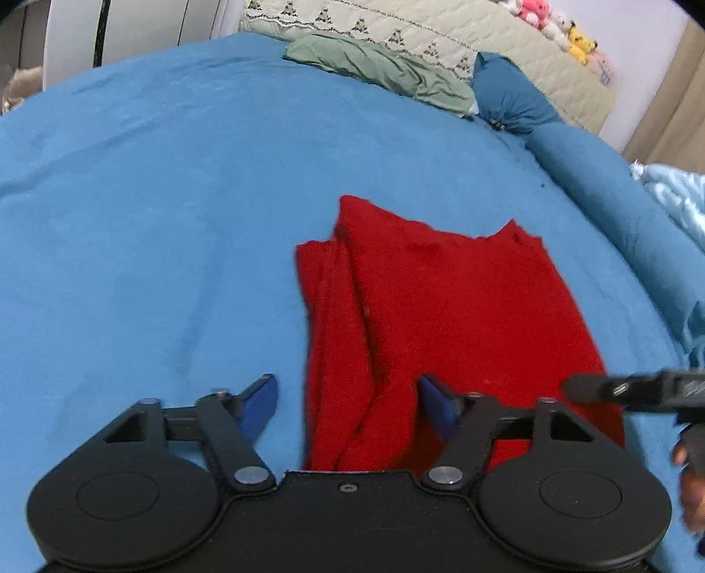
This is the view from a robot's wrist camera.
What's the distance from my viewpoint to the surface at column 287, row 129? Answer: 389 mm.
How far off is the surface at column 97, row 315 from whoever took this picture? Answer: 149 mm.
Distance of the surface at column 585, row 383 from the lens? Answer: 168 mm.
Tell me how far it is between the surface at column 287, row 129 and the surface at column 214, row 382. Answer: 358 mm.
